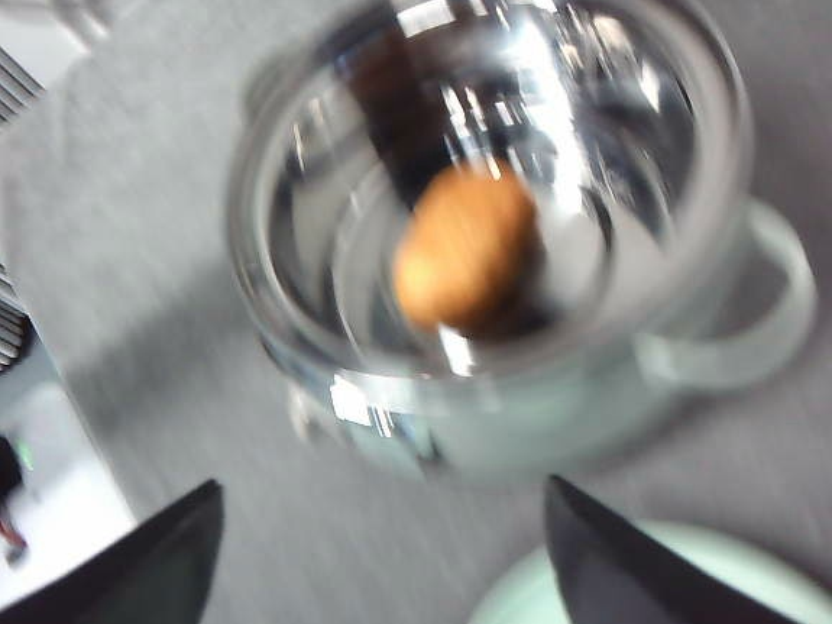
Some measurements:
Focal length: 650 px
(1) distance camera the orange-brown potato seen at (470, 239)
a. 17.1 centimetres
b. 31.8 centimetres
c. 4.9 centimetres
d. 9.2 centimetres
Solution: b.
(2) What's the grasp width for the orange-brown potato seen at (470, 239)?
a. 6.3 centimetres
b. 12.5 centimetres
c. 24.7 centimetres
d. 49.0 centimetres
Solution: a.
